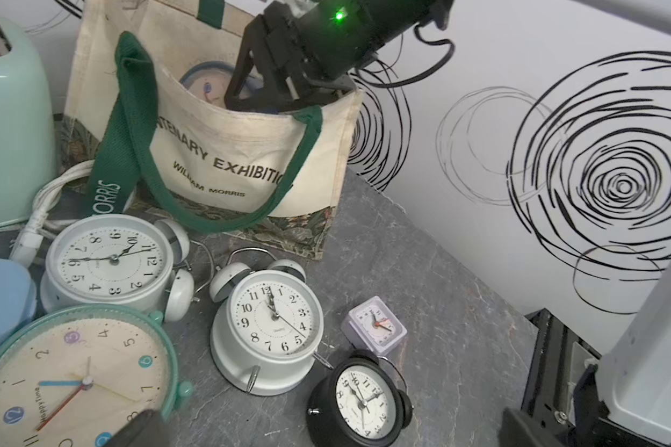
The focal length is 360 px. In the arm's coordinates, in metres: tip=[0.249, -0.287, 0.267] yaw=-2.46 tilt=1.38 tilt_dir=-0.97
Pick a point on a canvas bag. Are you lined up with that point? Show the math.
Canvas bag: pixel (210, 160)
Going straight down, the gripper lands: below the picture
Offset right in the picture ≈ -0.079 m
Offset up in the picture ≈ 0.277 m
Picture right, in the arm's axes = (cos(yaw), sin(yaw)) = (cos(-2.46), sin(-2.46)) = (-0.777, -0.630)
Picture up, in the arm's axes = (-sin(yaw), cos(yaw)) = (0.630, -0.777)
Move = offset right × picture right + offset up × picture up = -0.079 × (-0.777, -0.630) + 0.277 × (0.630, -0.777) = (0.236, -0.165) m
Goal = tip + move = (0.249, -0.287) + (0.236, -0.165) = (0.485, -0.452) m
Distance to move = √(0.236² + (-0.165)²) = 0.288 m
Lined up (within 0.02 m)? 0.288 ≥ 0.02, so no
